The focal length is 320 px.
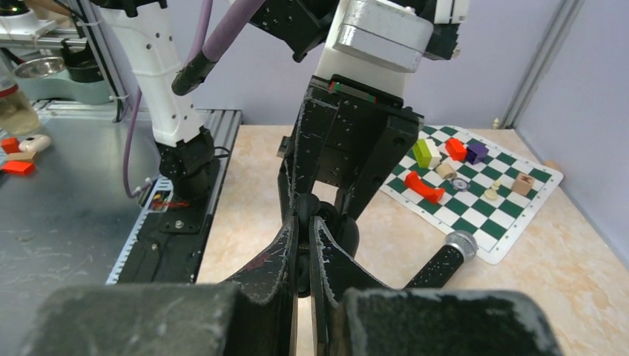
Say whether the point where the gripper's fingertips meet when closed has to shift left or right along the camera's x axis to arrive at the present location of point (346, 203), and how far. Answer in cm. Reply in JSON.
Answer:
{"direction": "right", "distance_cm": 2.6}

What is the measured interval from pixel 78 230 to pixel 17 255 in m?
0.087

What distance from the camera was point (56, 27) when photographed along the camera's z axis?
46.19 inches

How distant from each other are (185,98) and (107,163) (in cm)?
32.6

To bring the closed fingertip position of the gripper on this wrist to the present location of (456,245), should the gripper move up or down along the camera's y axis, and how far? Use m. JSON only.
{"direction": "down", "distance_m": 0.083}

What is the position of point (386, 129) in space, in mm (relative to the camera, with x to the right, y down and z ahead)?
(43, -30, 192)

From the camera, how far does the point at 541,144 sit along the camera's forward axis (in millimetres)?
763

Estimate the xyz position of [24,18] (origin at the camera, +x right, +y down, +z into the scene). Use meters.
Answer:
(-0.978, -0.544, 1.073)

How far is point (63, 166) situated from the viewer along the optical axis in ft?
2.186

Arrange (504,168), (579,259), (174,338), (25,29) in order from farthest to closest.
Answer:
(25,29) > (504,168) > (579,259) > (174,338)

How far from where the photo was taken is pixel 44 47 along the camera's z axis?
105.6 centimetres

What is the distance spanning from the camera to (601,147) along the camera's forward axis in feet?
1.995

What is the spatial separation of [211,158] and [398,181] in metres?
0.374

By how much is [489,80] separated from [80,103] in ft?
3.511

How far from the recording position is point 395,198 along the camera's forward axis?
24.90 inches

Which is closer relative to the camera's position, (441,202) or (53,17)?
(441,202)

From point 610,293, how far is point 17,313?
87.6 centimetres

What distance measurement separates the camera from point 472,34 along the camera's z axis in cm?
72.4

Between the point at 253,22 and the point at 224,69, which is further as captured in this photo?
the point at 224,69

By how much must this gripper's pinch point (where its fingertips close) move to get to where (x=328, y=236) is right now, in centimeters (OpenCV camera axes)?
(0.9, 0.0, -3.2)

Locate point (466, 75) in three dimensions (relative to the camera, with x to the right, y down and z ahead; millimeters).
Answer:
(377, -261, 793)

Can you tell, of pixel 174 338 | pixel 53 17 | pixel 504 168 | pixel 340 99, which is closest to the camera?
pixel 174 338

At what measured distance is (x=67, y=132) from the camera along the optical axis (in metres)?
0.753

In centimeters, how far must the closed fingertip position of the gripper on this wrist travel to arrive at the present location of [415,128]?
9.6

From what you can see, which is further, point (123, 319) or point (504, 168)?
point (504, 168)

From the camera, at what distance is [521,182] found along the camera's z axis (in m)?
0.638

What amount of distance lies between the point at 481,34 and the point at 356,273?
0.820m
